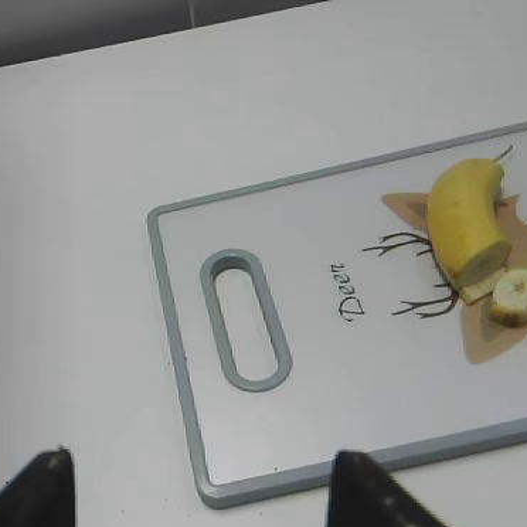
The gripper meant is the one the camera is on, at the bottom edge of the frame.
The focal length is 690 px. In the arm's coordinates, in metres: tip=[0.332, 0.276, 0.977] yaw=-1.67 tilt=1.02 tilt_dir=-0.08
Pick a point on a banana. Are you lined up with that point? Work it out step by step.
Banana: pixel (520, 293)
Going straight down, the gripper lands: below the picture
Gap right in the picture: about 0.169 m
Gap up in the picture: about 0.197 m
Picture right, in the arm's axes = (cos(yaw), sin(yaw)) = (cos(-1.67), sin(-1.67)) = (-0.099, -0.995)
Picture up, in the arm's axes = (-sin(yaw), cos(yaw)) = (0.995, -0.099)
Move = gap right * picture right + gap up * picture up = 0.169 * (-0.099, -0.995) + 0.197 * (0.995, -0.099) = (0.179, -0.188) m
Target = tip + move = (0.332, 0.276) + (0.179, -0.188) = (0.511, 0.088) m
Distance to move = sqrt(0.179^2 + (-0.188)^2) = 0.260 m
Lined up (within 0.02 m)? 0.260 >= 0.02, so no
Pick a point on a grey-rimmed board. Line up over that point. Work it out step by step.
Grey-rimmed board: pixel (378, 378)
Going straight down, the gripper lands: below the picture
Gap right in the picture: about 0.091 m
Gap up in the picture: about 0.156 m
Picture right, in the arm's axes = (cos(yaw), sin(yaw)) = (cos(-1.67), sin(-1.67)) = (-0.099, -0.995)
Picture up, in the arm's axes = (-sin(yaw), cos(yaw)) = (0.995, -0.099)
Move = gap right * picture right + gap up * picture up = 0.091 * (-0.099, -0.995) + 0.156 * (0.995, -0.099) = (0.146, -0.106) m
Target = tip + move = (0.332, 0.276) + (0.146, -0.106) = (0.478, 0.170) m
Distance to move = sqrt(0.146^2 + (-0.106)^2) = 0.180 m
Lined up before the move (within 0.02 m)? 0.180 >= 0.02, so no
